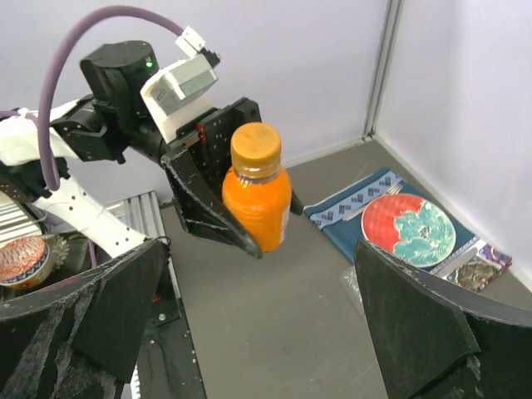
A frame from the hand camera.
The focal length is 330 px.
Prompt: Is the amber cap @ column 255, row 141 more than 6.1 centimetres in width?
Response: No.

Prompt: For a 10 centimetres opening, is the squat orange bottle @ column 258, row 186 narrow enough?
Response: Yes.

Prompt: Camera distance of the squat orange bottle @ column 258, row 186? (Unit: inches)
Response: 10.6 inches.

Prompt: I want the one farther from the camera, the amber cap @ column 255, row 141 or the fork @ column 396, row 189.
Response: The fork.

